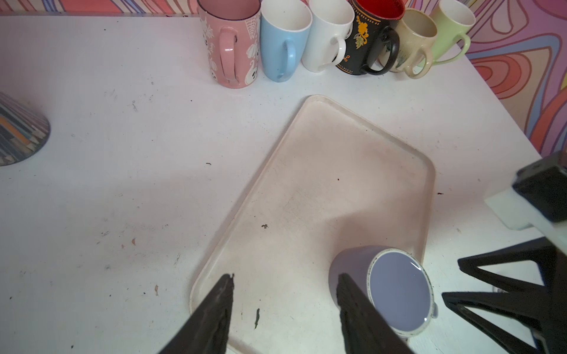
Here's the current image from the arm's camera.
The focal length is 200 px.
Prompt: How far forward until the jaws are level with the pink mug located at (233, 41)?
Response: Approx. 243 mm

Prompt: How far left or right should I steer the arm to line up with the lavender mug located at (384, 270)?
Response: Right: 105 mm

Prompt: Robot, how far forward along the gripper's pointing direction is the lavender mug located at (384, 270) from your fingertips?
Response: Approx. 79 mm

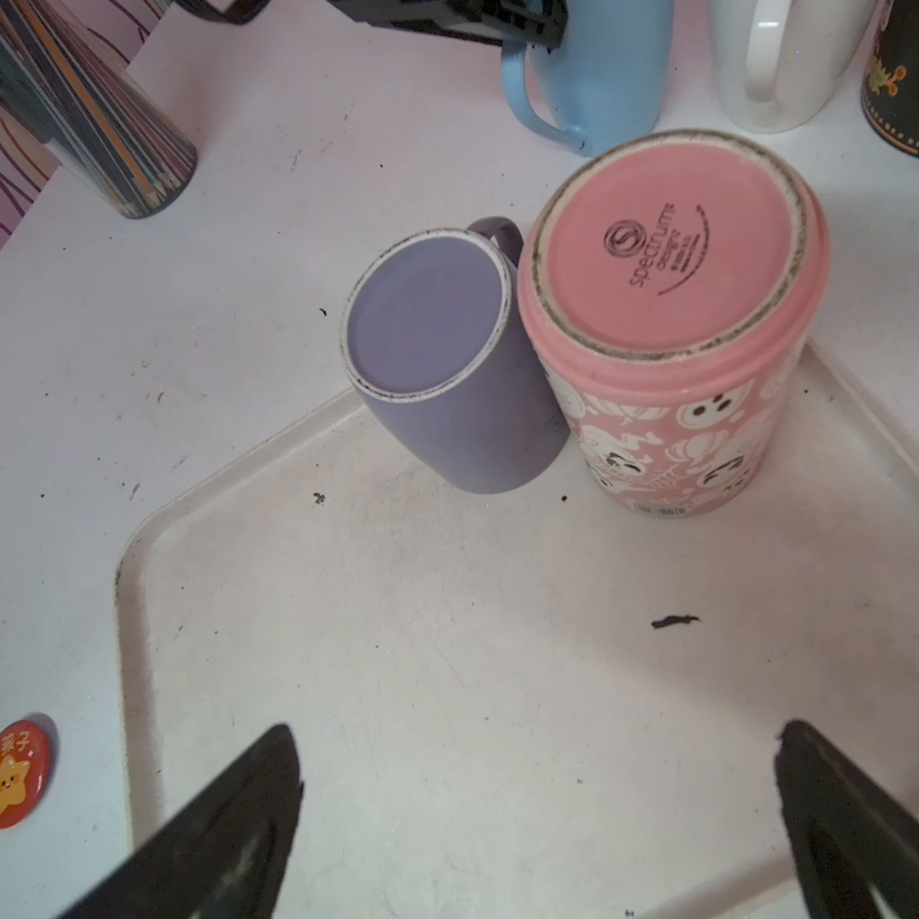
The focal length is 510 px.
Prompt: How far forward until the jaws are level with the handle located at (760, 43)?
Response: Approx. 195 mm

Prompt: How far left or right should I steer the arm to line up with the handle located at (760, 43)?
Response: Right: 98 mm

Prompt: Robot, how far forward along the gripper's pointing direction is the light blue mug located at (602, 78) from your fingertips?
Response: Approx. 262 mm

